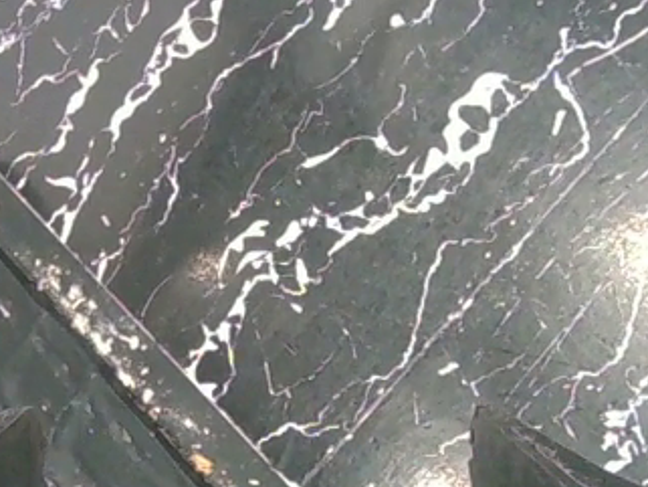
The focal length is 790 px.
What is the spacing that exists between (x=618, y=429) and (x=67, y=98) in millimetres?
334

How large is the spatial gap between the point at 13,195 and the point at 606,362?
13.18 inches

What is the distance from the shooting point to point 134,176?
425 millimetres

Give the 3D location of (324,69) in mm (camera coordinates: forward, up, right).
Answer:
(395, 83, -1)

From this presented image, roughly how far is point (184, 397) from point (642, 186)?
0.23 metres

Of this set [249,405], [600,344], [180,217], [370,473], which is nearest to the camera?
[600,344]

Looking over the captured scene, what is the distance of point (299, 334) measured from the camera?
0.37 metres

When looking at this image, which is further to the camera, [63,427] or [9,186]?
[9,186]

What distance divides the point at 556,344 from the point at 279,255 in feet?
0.44

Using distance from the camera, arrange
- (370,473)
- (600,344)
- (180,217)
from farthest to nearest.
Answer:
1. (180,217)
2. (370,473)
3. (600,344)

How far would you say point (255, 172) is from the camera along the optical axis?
398 millimetres

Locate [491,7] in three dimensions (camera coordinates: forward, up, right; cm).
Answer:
(37.1, 10.4, 7.4)

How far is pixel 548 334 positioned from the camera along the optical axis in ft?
1.10

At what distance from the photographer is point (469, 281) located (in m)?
0.35

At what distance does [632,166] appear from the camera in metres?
0.34

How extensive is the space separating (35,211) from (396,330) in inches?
8.80

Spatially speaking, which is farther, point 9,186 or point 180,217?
point 9,186

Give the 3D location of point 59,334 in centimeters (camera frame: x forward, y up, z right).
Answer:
(43.1, -5.1, -14.8)

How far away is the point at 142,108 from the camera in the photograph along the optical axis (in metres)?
0.43

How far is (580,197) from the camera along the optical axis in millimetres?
342

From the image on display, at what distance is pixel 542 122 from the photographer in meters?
0.35

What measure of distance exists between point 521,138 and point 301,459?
17.4cm

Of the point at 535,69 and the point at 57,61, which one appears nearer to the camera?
the point at 535,69
